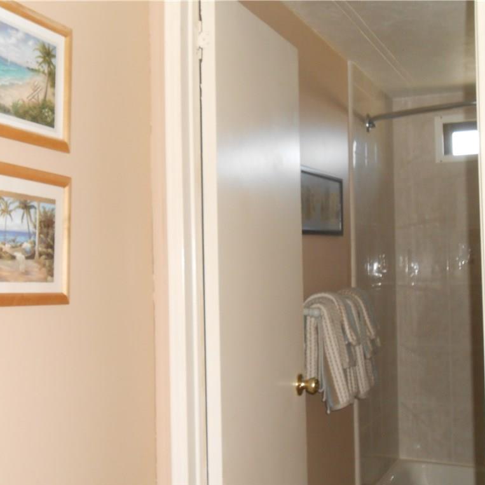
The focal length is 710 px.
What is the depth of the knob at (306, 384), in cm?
219.7
